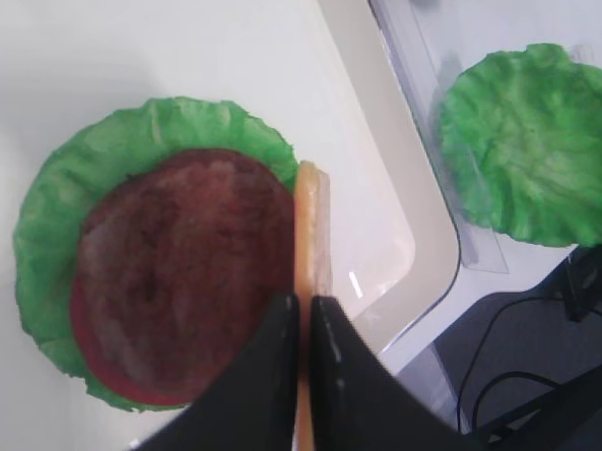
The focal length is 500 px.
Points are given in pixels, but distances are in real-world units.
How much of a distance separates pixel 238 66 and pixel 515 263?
0.228 m

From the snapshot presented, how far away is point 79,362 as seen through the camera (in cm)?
17.9

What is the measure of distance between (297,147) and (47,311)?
129mm

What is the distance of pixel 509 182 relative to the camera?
0.945 ft

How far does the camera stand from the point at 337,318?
0.103 meters

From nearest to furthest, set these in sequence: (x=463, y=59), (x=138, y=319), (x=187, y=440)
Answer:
(x=187, y=440)
(x=138, y=319)
(x=463, y=59)

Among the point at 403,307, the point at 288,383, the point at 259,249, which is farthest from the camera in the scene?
the point at 403,307

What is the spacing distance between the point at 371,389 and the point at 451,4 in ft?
0.905

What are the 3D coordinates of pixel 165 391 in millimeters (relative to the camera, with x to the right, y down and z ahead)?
(-46, 57, 175)

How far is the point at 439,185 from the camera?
0.261m

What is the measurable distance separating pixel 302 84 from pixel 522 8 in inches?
7.19

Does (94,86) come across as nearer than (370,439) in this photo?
No

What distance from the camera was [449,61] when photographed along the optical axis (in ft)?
0.968

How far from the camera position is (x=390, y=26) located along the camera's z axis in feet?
0.876

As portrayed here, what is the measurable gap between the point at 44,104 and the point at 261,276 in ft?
0.344

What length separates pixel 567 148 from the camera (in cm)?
25.4

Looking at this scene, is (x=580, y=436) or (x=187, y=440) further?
(x=580, y=436)

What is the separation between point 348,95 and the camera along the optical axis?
0.838 feet

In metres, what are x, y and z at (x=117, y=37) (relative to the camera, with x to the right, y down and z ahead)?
(-0.074, -0.076, 0.199)

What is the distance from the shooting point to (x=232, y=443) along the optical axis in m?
0.064

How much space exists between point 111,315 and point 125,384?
1.06 inches

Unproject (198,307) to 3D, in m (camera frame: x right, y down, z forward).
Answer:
(-0.036, 0.029, 0.177)

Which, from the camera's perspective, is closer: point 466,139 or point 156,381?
point 156,381
